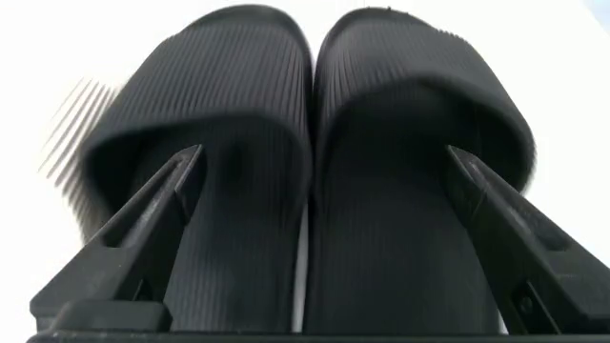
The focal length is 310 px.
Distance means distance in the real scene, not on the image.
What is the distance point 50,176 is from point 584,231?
338 mm

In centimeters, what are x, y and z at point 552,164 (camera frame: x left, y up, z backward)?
(-16.6, 0.4, -20.6)

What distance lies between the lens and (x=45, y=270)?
0.17 metres

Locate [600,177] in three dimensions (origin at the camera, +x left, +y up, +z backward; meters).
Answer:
(-0.194, -0.004, -0.203)

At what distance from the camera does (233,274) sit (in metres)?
0.14

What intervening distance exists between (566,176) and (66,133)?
31.7 centimetres

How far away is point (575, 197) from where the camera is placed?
198mm

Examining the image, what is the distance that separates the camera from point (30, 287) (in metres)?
0.17

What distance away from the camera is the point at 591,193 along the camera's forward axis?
199 millimetres

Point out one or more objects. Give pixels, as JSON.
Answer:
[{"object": "black slippers", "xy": [229, 105]}]

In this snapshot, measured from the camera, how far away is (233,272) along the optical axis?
0.472 feet

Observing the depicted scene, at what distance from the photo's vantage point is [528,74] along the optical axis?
0.23m

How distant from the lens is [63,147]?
0.636 feet
